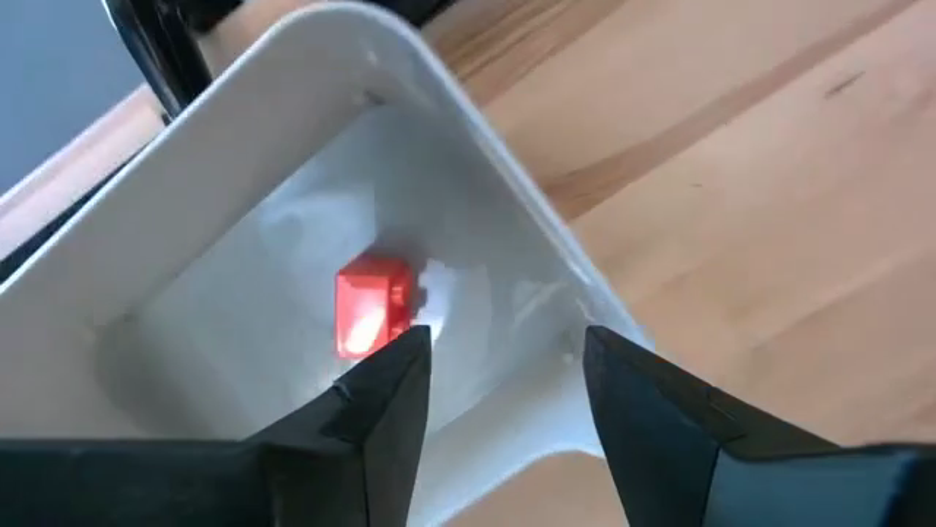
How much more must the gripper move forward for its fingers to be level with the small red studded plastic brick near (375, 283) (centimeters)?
Looks like 5.9 centimeters.
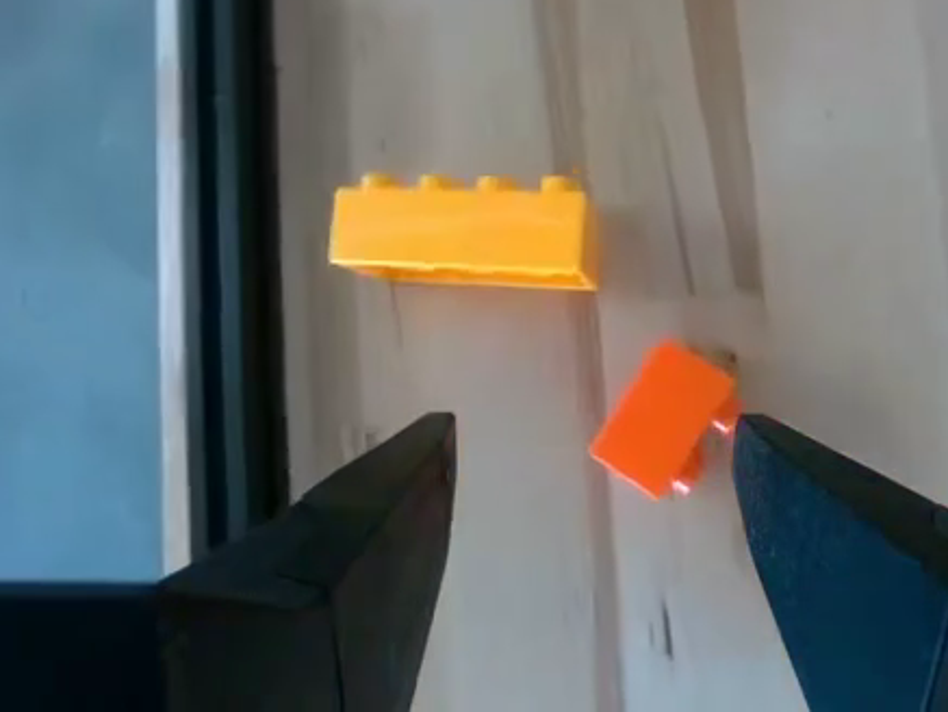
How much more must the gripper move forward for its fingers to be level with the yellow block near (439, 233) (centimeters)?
Looks like 7.2 centimeters.
